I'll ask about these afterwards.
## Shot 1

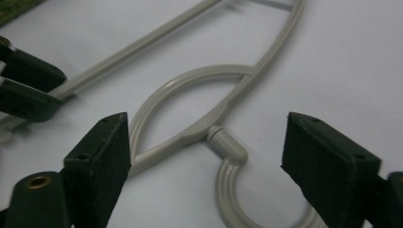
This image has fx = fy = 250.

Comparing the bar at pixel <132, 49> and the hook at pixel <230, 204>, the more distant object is the bar.
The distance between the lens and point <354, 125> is 0.171 m.
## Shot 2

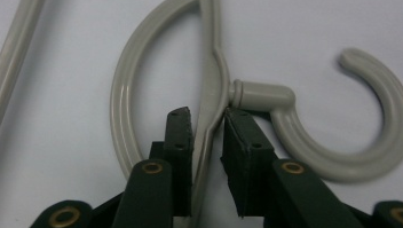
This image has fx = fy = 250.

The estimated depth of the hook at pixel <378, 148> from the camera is 0.112 m.
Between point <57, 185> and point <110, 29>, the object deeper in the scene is point <110, 29>.
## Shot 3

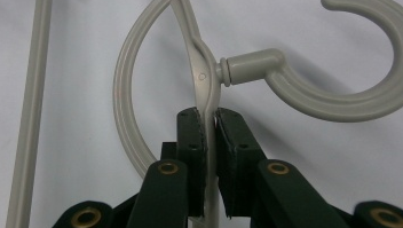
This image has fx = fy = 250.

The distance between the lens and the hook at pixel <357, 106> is 0.092 m.
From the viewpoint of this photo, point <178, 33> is 0.164 m away.
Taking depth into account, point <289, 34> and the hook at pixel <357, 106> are 0.084 m apart.
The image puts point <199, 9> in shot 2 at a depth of 0.116 m.
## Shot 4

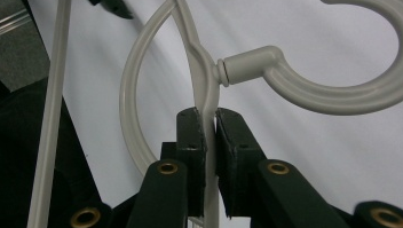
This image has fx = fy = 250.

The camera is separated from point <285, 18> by 0.249 m.
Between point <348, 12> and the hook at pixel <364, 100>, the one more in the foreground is the hook at pixel <364, 100>.
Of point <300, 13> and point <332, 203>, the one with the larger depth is point <300, 13>.
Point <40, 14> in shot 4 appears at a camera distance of 0.266 m.
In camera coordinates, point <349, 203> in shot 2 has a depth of 0.089 m.
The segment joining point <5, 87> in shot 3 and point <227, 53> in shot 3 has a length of 0.148 m.
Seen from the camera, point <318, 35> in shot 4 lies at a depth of 0.239 m.
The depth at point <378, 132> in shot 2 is 0.116 m.
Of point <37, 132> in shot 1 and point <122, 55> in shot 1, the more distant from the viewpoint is point <122, 55> in shot 1.
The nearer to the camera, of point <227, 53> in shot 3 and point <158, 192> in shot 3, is point <158, 192> in shot 3.
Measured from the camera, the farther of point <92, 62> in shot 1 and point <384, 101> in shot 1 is point <92, 62> in shot 1.
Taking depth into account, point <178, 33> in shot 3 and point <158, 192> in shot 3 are 0.128 m apart.
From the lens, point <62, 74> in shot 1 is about 0.191 m away.
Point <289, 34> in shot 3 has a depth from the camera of 0.161 m.
